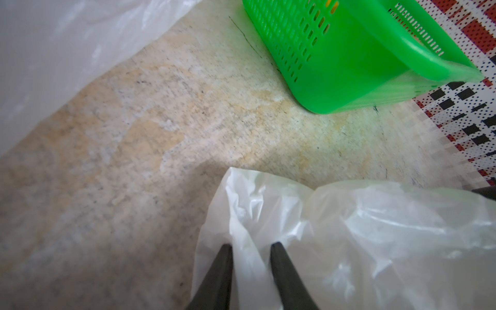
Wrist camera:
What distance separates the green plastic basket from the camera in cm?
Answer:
13.8
